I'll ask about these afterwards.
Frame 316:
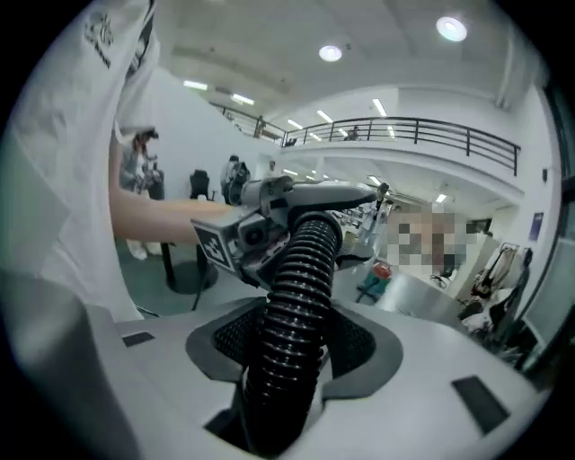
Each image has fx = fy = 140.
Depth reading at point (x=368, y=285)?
I'd estimate 5.5ft.
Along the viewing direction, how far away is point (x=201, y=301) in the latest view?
Its depth is about 3.6ft.
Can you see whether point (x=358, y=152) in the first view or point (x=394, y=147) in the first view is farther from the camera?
Point (x=358, y=152) in the first view is more distant.
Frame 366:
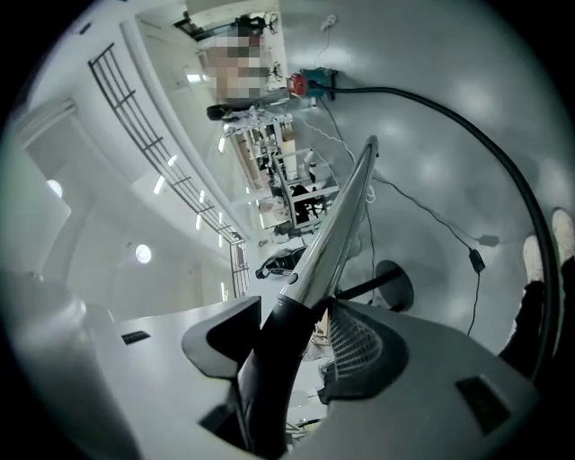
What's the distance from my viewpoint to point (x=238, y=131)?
Close to 8.8ft.
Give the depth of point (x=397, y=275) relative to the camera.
3.7ft or so.
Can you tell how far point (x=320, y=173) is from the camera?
Roughly 6.5ft.
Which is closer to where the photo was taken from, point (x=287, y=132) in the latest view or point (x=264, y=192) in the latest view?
Should be point (x=287, y=132) in the latest view.
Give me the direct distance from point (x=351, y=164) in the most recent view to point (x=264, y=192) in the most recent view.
That's roughly 11.7ft.
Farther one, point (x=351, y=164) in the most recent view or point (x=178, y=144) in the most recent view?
Point (x=178, y=144) in the most recent view is the farther one.
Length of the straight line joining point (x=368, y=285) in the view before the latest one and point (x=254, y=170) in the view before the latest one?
Looks like 13.8ft.
